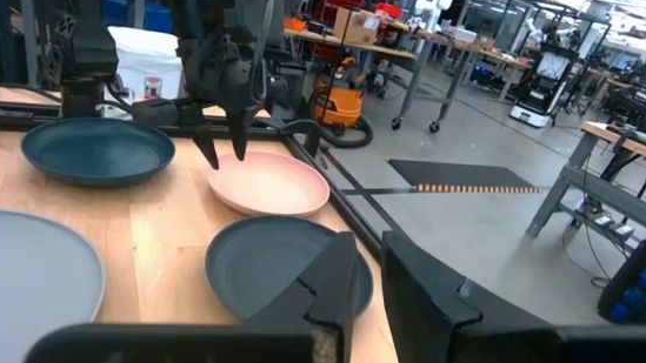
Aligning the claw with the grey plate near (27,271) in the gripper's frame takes 0.295 m left and 0.151 m down.
